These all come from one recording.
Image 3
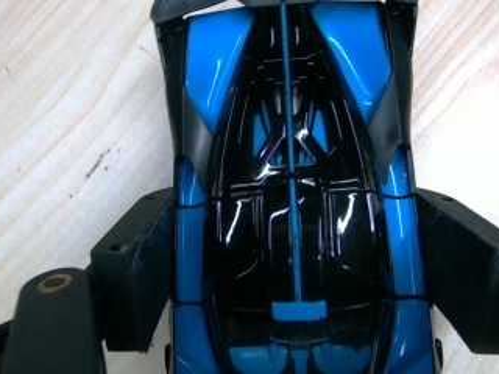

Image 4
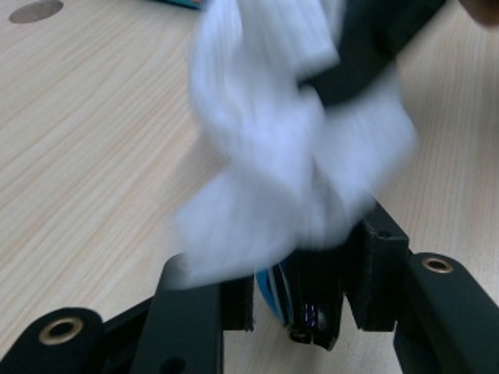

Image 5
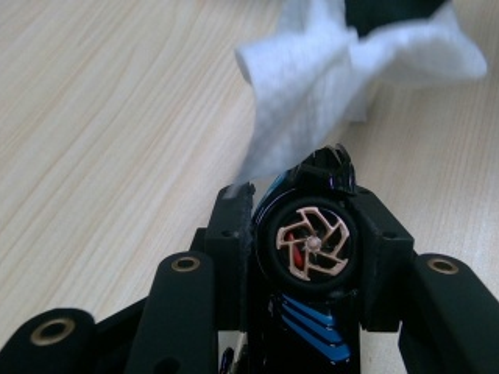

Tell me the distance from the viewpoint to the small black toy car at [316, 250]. 7.8 centimetres
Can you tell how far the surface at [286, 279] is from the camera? 7.9 centimetres
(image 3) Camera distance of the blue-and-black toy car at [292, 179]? 7.4 centimetres
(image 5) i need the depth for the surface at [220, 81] 21.6 centimetres
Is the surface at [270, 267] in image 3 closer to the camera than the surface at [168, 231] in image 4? yes
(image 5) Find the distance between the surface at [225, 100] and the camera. 20.8 centimetres
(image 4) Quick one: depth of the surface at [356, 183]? 7.1 centimetres
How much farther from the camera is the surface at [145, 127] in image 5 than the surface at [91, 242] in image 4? 5.2 centimetres
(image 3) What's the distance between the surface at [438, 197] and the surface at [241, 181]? 4.7 centimetres
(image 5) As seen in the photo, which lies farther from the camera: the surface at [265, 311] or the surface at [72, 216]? the surface at [72, 216]
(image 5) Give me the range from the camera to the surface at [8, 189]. 21.0 centimetres
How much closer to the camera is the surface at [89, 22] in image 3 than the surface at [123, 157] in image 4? 5.5 centimetres
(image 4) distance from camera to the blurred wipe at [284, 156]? 6.6 centimetres
